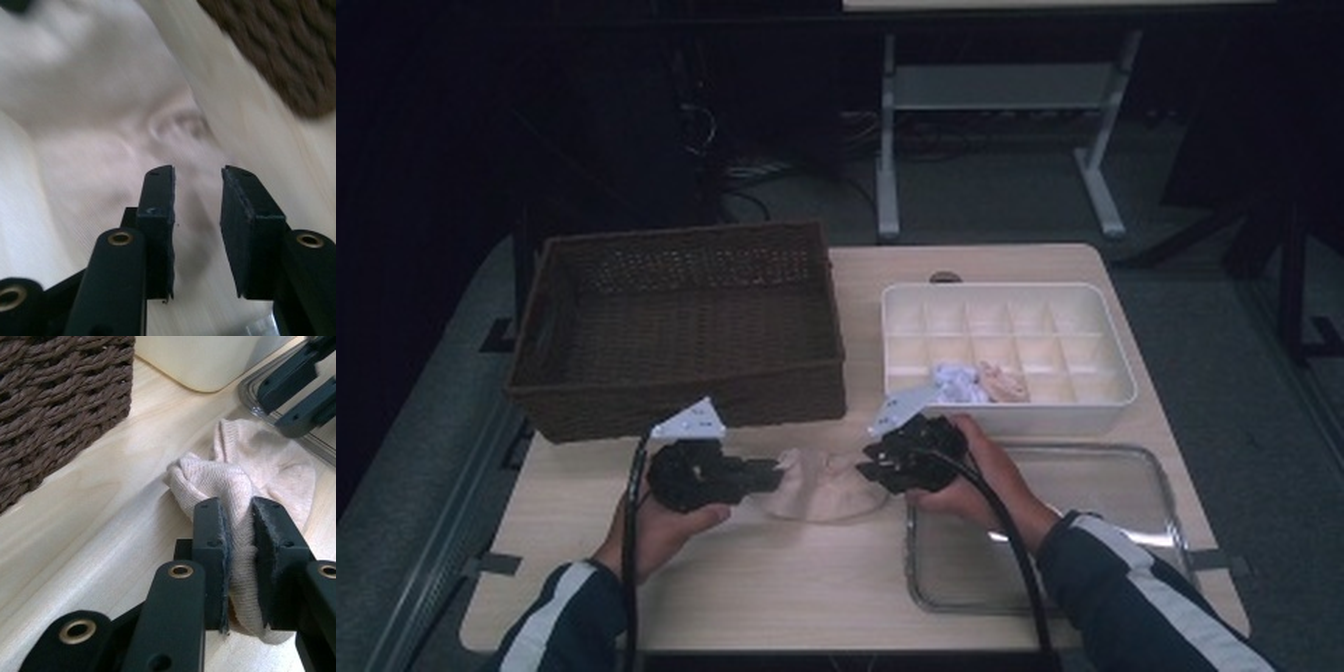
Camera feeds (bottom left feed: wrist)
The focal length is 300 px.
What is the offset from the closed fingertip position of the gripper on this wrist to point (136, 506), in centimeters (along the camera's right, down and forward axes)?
(-4.3, -0.6, 6.6)

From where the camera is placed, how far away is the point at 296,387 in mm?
171

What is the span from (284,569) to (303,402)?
11.8 centimetres

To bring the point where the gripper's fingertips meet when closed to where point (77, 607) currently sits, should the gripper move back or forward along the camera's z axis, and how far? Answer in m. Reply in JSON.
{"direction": "forward", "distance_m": 0.032}

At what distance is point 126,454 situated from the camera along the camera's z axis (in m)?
0.197

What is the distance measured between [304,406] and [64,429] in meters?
0.127

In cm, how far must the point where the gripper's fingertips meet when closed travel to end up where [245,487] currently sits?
1.9

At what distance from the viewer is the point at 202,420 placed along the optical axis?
226 mm

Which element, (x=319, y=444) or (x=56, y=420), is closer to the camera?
(x=56, y=420)

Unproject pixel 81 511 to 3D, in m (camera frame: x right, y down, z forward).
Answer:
(-0.045, 0.004, 0.170)

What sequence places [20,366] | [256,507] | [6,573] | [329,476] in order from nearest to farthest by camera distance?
[256,507]
[20,366]
[6,573]
[329,476]

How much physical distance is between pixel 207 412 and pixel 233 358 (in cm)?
4.4

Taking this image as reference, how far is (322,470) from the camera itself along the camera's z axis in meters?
0.215

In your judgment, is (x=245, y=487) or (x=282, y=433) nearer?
(x=245, y=487)

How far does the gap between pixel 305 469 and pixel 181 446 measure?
0.274ft

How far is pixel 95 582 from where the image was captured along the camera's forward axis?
0.150 meters

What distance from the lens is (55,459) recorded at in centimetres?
17.0

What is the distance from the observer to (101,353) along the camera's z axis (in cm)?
15.9

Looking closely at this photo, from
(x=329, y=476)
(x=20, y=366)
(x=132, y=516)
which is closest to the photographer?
(x=20, y=366)

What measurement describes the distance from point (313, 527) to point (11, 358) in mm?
177

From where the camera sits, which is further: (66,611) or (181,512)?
(181,512)

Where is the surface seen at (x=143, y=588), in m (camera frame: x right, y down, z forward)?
(-0.011, 0.041, 0.151)

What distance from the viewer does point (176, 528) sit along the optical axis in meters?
0.172

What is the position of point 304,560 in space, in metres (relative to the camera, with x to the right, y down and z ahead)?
(0.035, 0.015, 0.074)

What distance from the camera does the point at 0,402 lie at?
0.423 feet

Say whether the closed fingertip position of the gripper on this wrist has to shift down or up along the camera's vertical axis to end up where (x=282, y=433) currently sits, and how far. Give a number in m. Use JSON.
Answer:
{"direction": "up", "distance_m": 0.048}

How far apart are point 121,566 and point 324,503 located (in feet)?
0.462
